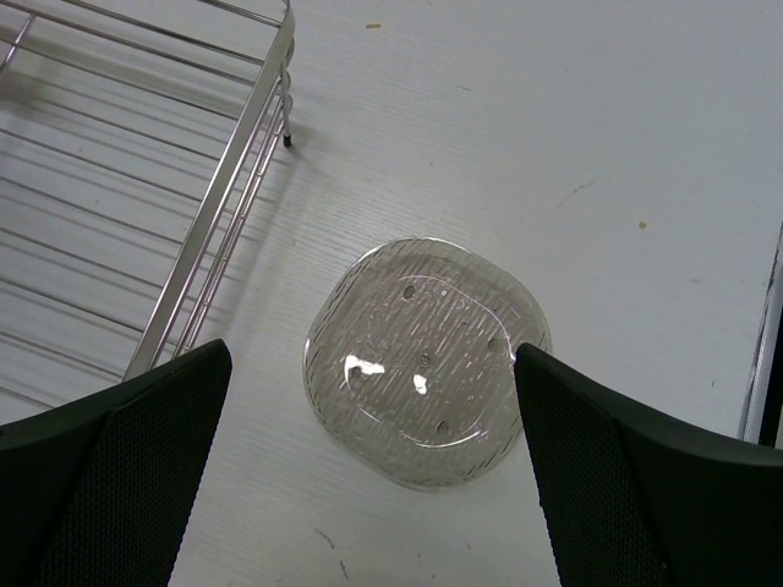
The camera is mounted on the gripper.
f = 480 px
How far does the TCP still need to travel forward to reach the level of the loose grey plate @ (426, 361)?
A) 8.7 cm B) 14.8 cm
A) 8.7 cm
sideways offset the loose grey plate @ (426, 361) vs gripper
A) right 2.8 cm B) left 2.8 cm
A) right 2.8 cm
